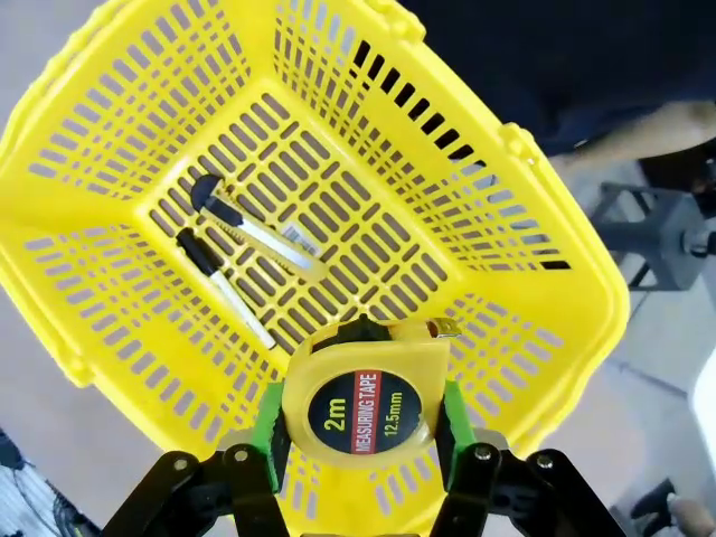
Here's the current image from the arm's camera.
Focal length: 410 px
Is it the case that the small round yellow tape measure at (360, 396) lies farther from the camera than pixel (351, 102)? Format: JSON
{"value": false}
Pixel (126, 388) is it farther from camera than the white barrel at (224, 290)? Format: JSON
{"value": false}
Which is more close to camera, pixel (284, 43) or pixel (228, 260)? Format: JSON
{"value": "pixel (284, 43)"}
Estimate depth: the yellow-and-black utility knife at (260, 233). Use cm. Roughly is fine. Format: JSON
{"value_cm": 35}
